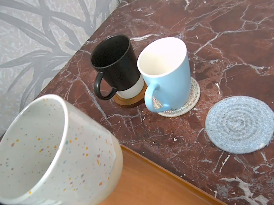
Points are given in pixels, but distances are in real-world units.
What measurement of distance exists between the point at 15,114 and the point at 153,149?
0.534 metres

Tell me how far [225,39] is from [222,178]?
30.4 centimetres

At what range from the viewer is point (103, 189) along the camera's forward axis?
0.170m

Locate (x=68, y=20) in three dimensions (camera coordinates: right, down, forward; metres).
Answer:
(-0.239, -0.270, 0.689)

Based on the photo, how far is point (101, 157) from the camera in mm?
164

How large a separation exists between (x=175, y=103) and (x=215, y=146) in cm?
10.0

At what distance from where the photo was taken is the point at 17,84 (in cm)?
61.9

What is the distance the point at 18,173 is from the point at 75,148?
0.261 feet

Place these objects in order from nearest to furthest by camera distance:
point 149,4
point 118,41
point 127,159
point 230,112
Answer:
point 230,112
point 127,159
point 118,41
point 149,4

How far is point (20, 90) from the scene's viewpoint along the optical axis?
630 millimetres

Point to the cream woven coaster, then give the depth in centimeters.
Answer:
[191,96], 35.5 centimeters

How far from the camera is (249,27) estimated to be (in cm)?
40.8

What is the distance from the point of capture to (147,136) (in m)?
0.351

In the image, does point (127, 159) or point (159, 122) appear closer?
point (127, 159)

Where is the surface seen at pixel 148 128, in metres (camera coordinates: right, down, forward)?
(0.025, 0.051, 0.361)

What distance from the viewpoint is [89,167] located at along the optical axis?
15.1 cm

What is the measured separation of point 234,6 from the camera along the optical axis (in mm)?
468
